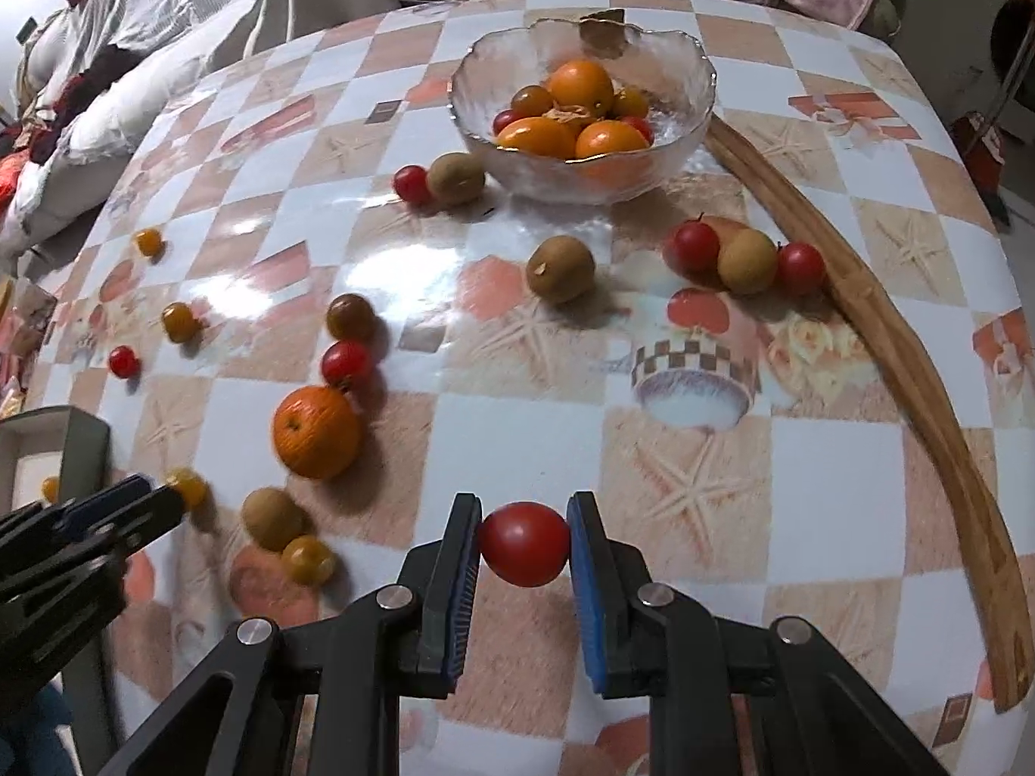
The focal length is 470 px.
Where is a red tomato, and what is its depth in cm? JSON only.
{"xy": [524, 544], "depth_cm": 10.2}
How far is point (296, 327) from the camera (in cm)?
20.8
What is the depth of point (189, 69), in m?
0.71
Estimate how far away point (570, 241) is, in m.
0.17
